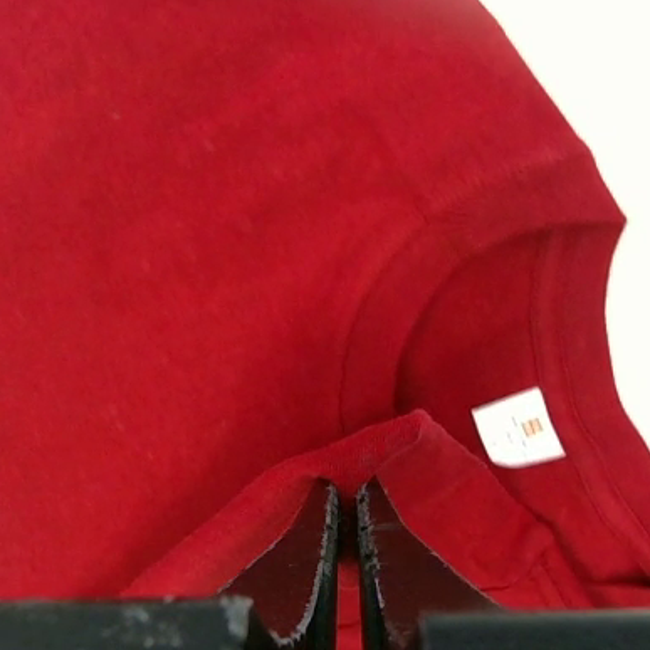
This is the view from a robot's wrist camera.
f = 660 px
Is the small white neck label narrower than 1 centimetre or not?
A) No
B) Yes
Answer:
A
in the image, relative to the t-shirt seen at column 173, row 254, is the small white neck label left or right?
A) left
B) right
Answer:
B
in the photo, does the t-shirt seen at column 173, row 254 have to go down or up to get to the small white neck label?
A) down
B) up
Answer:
A
